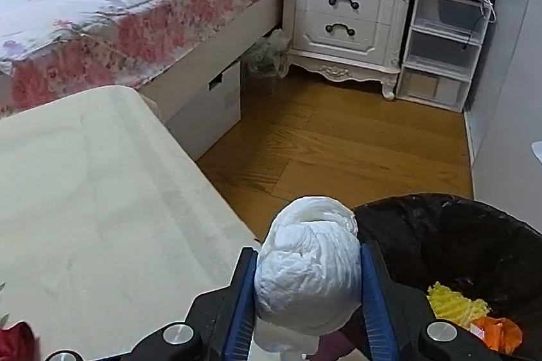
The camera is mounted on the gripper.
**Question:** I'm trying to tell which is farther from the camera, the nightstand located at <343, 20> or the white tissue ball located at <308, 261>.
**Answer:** That would be the nightstand.

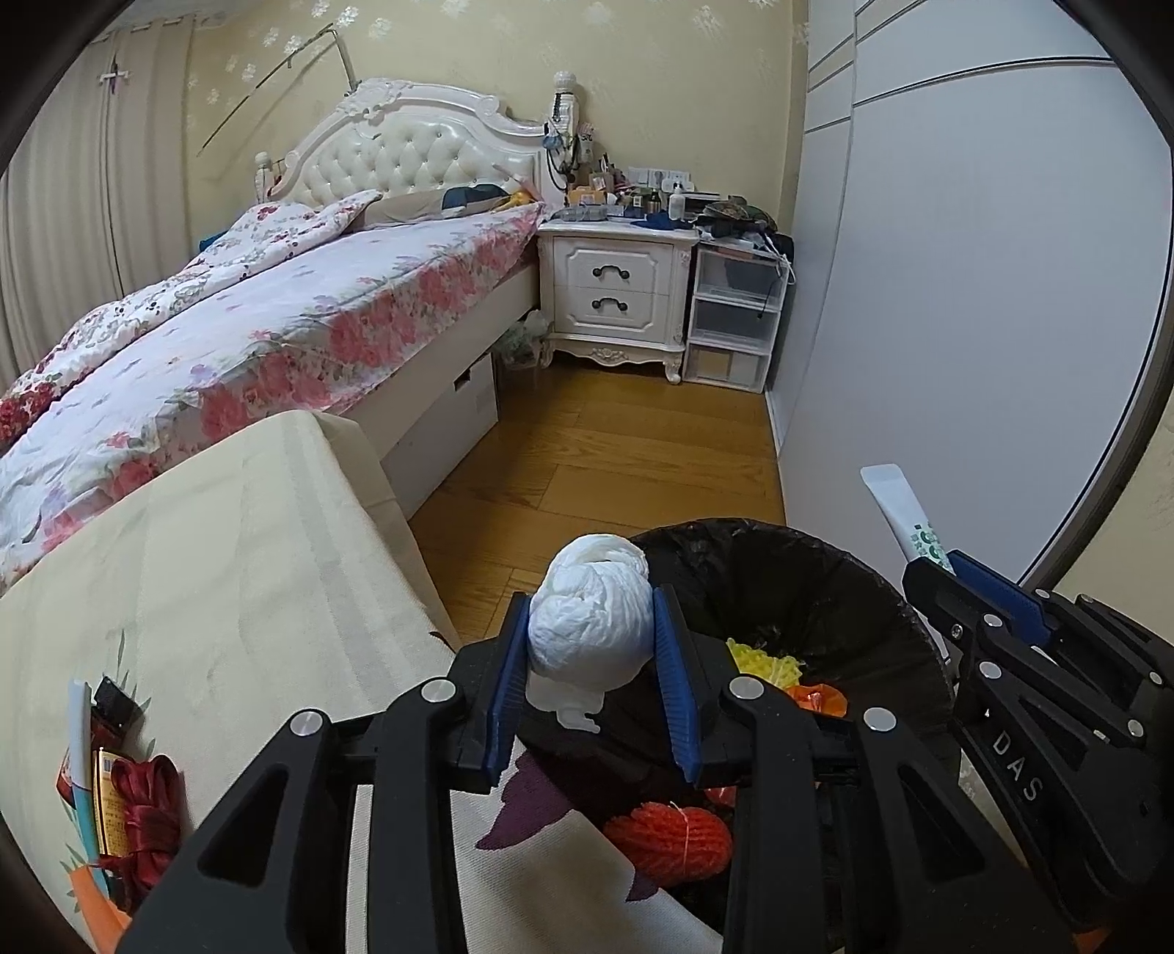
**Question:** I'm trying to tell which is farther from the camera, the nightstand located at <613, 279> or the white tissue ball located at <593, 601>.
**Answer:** That would be the nightstand.

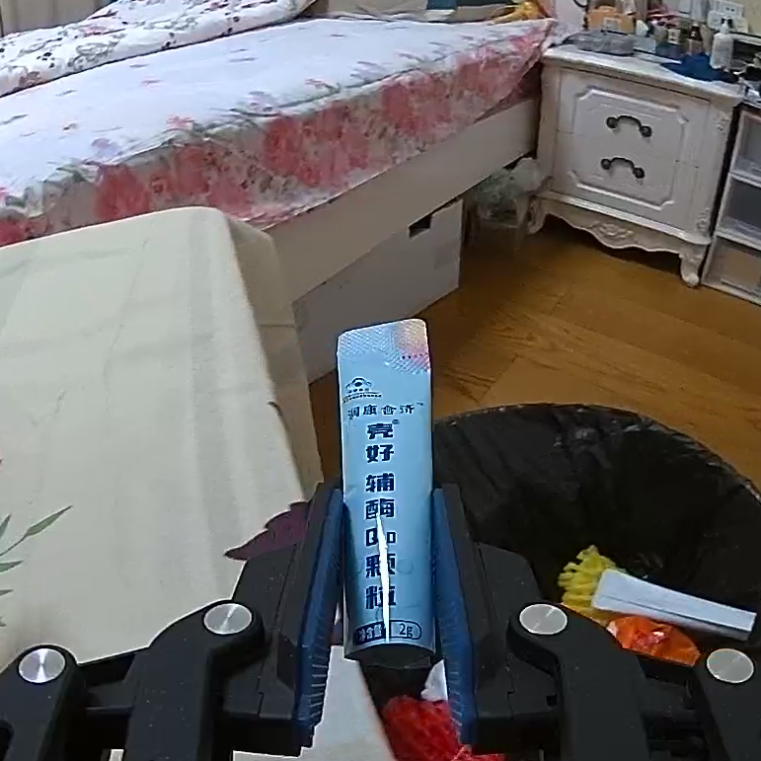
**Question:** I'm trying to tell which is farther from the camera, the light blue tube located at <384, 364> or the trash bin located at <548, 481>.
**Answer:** That would be the trash bin.

